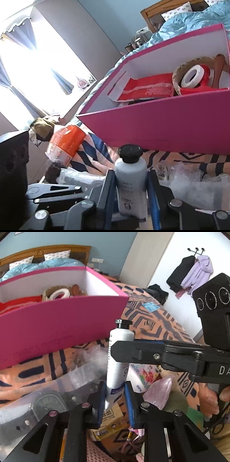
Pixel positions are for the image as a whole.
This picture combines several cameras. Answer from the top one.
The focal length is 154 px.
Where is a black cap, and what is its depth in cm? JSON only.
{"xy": [130, 151], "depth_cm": 10.8}
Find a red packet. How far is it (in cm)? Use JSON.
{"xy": [149, 89], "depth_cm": 34.3}
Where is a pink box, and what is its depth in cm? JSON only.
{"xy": [174, 127], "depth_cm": 18.8}
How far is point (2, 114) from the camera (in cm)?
159.6
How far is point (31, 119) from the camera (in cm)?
206.7
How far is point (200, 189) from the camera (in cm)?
15.7
